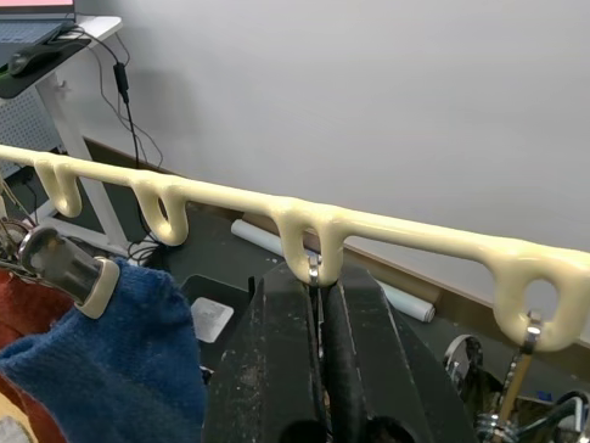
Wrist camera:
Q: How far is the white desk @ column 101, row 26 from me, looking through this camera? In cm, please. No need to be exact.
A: approximately 102 centimetres
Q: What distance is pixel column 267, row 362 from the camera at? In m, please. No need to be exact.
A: approximately 0.07 metres
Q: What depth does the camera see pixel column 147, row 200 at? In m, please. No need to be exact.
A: approximately 0.10 metres
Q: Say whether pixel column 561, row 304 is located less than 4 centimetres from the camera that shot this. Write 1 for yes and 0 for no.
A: 0
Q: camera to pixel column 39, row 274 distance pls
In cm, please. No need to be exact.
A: approximately 13 centimetres
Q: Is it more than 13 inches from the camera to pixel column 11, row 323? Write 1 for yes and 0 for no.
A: 0
